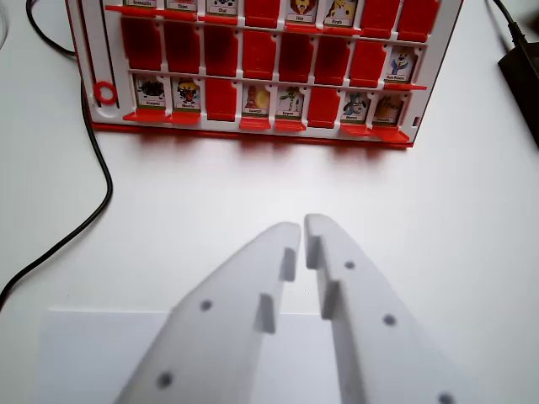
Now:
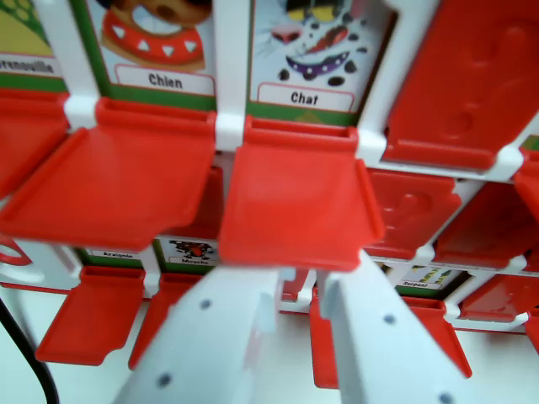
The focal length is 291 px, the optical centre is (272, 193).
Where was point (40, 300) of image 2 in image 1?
[108, 138]
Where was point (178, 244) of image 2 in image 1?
[181, 92]
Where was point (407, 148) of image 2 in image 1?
[251, 19]
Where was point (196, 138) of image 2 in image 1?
[191, 16]
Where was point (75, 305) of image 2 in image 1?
[136, 114]
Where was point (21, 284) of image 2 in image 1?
[106, 122]
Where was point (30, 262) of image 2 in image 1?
[116, 100]
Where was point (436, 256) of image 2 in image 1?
[280, 75]
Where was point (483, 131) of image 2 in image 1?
[268, 11]
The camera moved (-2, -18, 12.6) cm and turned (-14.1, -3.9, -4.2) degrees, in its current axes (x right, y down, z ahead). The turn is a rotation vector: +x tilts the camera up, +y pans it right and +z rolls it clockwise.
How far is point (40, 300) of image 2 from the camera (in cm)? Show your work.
Same point in image 1: (108, 138)
Lens distortion: small
With the camera's turn undone = (108, 138) rotated by (14.1, 3.9, 4.2) degrees = (128, 50)
Shift in y = 50 - 300 = -250 px
Pixels from centre = 50 - 193 = -143 px
Depth = (focal length * move down - pixels from centre * move ahead) / shift = (291 * (-18) - (-143) * 12.6) / (-250) = (-5238 - (-1801.8)) / (-250) = -3436.2 / (-250) = 13.7 cm
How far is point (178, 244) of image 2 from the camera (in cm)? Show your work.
Same point in image 1: (181, 92)
Lens distortion: small
With the camera's turn undone = (181, 92) rotated by (14.1, 3.9, 4.2) degrees = (203, -1)
Shift in y = -1 - 244 = -245 px
Pixels from centre = -1 - 193 = -194 px
Depth = (focal length * move down - pixels from centre * move ahead) / shift = (291 * (-18) - (-194) * 12.6) / (-245) = (-5238 - (-2444.4)) / (-245) = -2793.6 / (-245) = 11.4 cm
